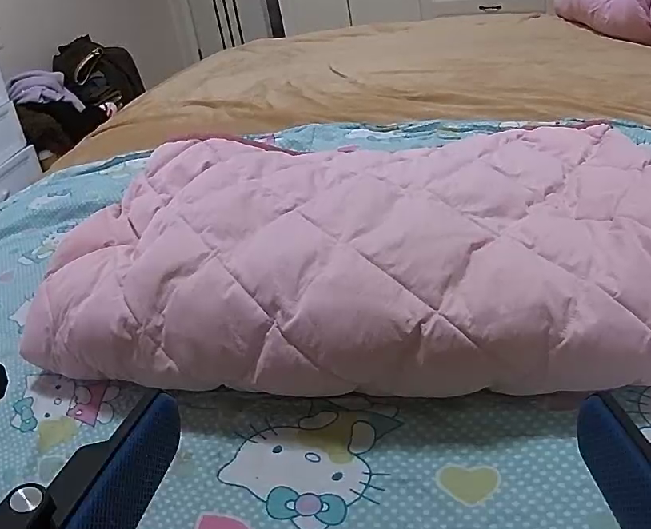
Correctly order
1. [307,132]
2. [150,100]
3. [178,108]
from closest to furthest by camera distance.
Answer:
[307,132], [178,108], [150,100]

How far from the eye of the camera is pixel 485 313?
266mm

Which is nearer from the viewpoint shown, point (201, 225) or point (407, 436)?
point (407, 436)

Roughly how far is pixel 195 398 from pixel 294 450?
9.9 centimetres

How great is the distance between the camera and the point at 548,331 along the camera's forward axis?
25.7 cm

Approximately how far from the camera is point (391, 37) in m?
1.45

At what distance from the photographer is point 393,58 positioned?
1185 millimetres

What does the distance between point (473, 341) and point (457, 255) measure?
58mm

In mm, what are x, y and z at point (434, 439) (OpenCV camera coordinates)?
(67, 111, 293)

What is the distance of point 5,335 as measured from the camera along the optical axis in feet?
1.57

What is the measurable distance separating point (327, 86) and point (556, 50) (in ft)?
2.05

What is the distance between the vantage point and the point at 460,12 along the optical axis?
7.875 feet

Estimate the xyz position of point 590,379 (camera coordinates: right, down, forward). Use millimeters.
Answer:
(156, 70, 257)

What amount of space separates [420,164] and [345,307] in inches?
6.74

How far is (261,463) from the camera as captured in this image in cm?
30.3

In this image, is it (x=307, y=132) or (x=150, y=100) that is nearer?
(x=307, y=132)

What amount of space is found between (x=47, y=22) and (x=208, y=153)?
7.668 feet

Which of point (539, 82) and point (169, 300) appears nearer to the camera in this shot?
point (169, 300)

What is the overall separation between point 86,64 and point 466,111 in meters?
2.04

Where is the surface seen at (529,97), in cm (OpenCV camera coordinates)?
(35.4, -29.8, 77.8)

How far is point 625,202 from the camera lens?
0.31 metres

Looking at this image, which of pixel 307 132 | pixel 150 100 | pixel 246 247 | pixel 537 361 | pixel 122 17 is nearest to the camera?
pixel 537 361

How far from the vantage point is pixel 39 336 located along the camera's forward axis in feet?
1.22
